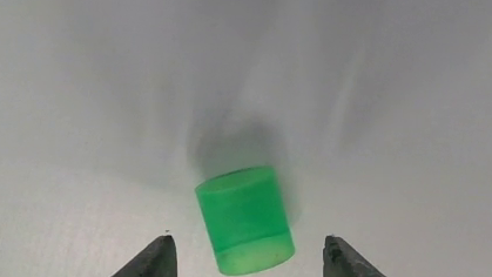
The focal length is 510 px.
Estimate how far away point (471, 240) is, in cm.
18.7
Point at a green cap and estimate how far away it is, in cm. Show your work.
Pixel: (240, 198)
Opposite edges: (232, 171), (260, 270)
Apparent size = √((260 − 232)² + (270 − 171)²) = 103 px
True size ≈ 3.4 cm
Distance = focal length × true size ÷ apparent size = 510 × 3.4 ÷ 103 = 16.8 cm
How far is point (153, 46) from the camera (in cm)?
14.9
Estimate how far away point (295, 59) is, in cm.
15.5
